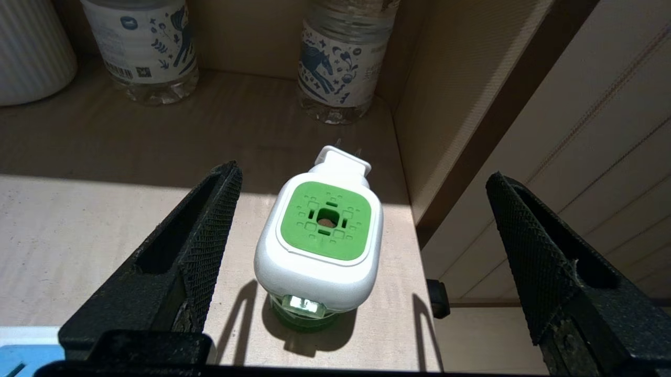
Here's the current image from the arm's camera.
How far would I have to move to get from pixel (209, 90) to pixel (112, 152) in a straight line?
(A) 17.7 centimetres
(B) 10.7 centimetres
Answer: B
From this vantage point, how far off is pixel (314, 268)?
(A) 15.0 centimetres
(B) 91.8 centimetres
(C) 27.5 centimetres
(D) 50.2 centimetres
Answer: A
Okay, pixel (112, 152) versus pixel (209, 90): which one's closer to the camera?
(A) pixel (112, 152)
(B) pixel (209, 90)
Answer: A
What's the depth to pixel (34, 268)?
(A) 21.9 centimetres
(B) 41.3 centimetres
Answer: A
